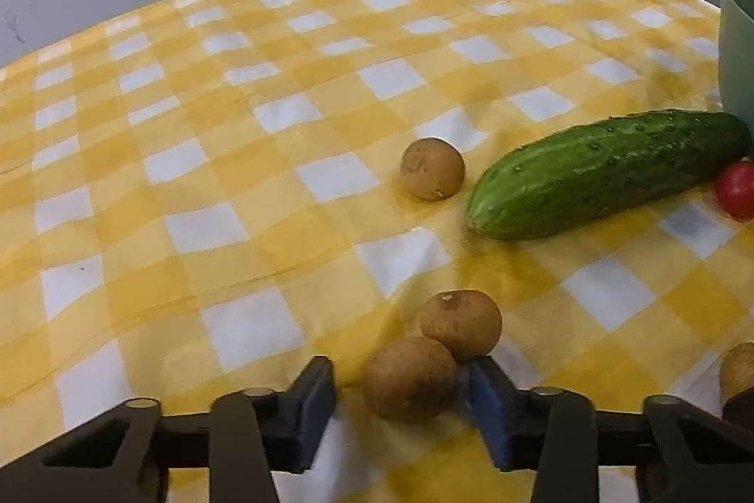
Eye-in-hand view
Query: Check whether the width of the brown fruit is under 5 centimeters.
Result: Yep
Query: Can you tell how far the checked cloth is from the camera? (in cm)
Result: 23.9 centimeters
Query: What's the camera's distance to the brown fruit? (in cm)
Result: 14.4 centimeters
